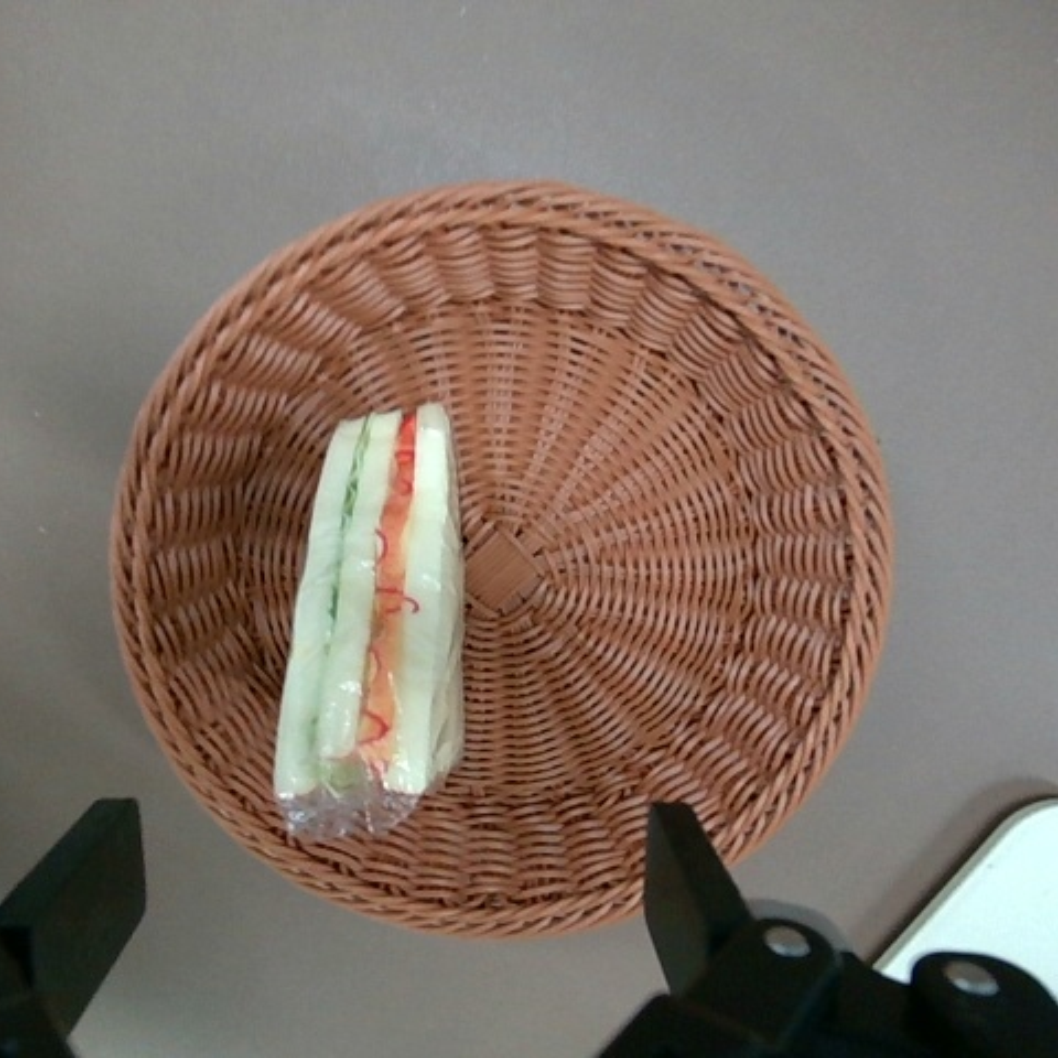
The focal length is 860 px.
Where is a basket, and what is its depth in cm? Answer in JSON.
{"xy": [671, 479], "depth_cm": 34.8}
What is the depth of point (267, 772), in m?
0.354
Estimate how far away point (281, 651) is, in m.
0.370
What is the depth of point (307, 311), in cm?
31.4
